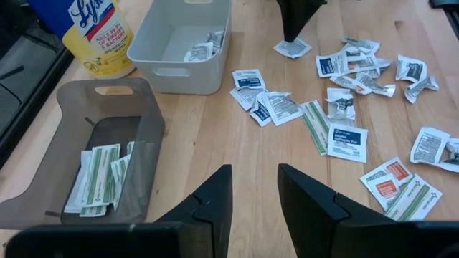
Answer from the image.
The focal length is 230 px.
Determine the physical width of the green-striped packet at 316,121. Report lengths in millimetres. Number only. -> 31
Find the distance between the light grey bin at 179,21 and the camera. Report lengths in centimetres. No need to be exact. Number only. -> 48
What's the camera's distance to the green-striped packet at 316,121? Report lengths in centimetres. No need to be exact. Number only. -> 34
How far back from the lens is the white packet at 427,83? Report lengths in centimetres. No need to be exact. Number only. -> 35
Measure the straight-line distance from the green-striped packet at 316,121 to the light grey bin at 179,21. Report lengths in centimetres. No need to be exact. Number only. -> 34
